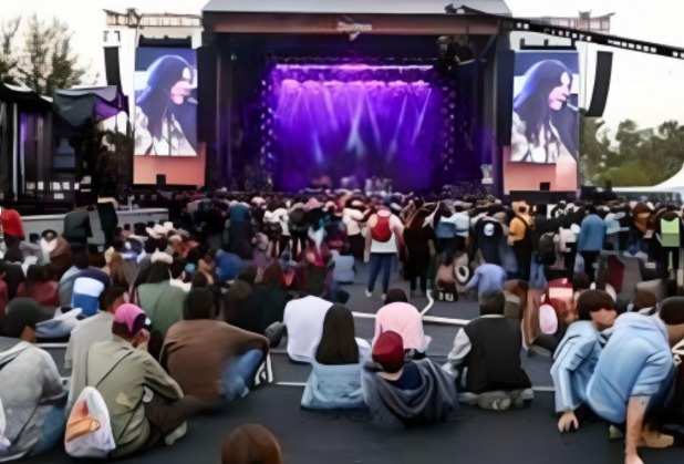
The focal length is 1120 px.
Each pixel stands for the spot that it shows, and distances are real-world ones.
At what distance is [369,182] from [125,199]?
7.40 m

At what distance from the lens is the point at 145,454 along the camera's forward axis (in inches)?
269

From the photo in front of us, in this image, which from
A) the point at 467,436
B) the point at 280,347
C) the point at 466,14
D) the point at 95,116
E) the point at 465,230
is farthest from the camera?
the point at 466,14

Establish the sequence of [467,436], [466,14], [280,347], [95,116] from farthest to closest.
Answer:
1. [466,14]
2. [95,116]
3. [280,347]
4. [467,436]

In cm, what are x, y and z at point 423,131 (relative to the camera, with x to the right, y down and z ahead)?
(257, -319, 3538)

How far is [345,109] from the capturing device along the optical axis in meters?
35.7

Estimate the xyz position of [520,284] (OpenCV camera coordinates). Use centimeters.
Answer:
(166, 48, 1038)

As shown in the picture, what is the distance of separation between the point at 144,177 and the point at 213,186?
2.08m

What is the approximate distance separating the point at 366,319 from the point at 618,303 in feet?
15.5

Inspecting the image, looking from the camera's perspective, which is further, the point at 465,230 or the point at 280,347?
the point at 465,230

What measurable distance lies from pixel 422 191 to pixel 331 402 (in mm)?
26653

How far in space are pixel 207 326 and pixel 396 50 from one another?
28.6m

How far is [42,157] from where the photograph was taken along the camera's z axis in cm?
2433

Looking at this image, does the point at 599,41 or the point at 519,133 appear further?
the point at 519,133

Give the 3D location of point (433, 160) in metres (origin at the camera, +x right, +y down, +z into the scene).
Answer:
(2.89, -2.27, 35.34)

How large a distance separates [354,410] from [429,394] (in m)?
0.75

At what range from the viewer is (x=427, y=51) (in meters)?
35.4

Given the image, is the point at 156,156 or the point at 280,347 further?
the point at 156,156

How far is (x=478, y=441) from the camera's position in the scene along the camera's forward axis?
23.6 ft

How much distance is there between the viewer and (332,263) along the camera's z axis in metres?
14.1

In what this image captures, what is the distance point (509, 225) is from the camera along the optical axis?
15.7m

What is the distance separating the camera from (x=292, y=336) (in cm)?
996

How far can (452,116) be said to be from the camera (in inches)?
1391
